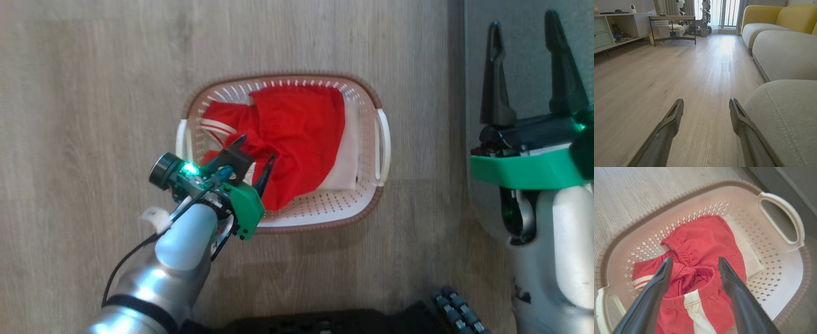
Measured from the camera, the bunched elastic waistband at (681,251) is 20.1 cm away.
Of point (772,260) and point (773,226), the shallower in depth is point (773,226).
Of the pair point (800,298) and point (606,219), the one farther out is point (606,219).
Ranking point (645,220) and point (791,185) by depth, the farther comes out as point (791,185).
In camera coordinates, point (797,197) has a depth of 28.1 cm.
The Euclidean distance from the bunched elastic waistband at (681,251) to point (791,185) measures 31.1 cm.
